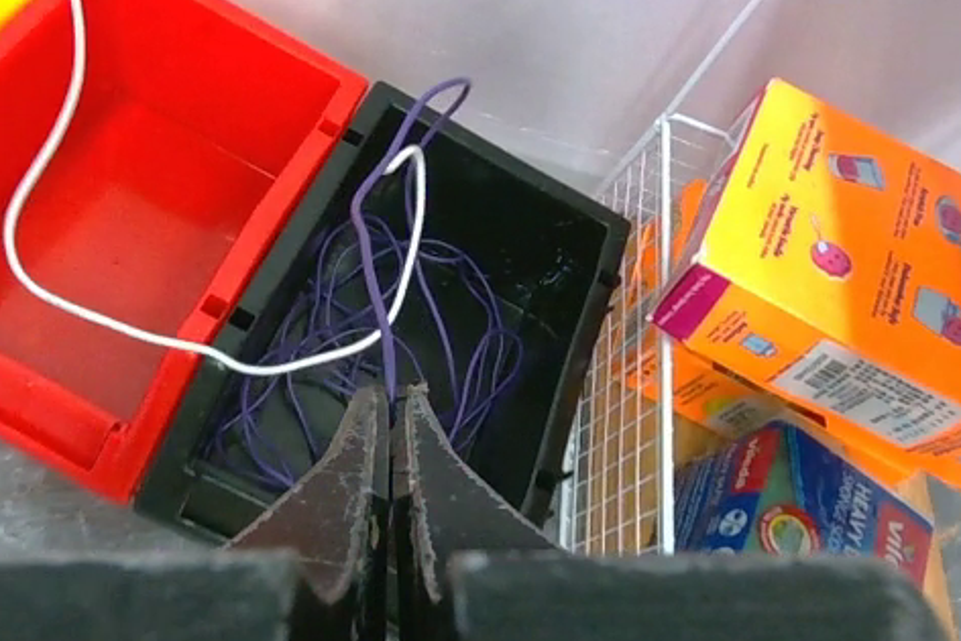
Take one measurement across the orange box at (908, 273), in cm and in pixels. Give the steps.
Actual span ≈ 10.9 cm
Endpoints: (826, 432), (960, 173)
Apparent span = √((960 - 826)² + (432 - 173)²) = 292 px
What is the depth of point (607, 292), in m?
0.31
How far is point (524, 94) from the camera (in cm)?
42.1
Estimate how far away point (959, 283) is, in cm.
27.0
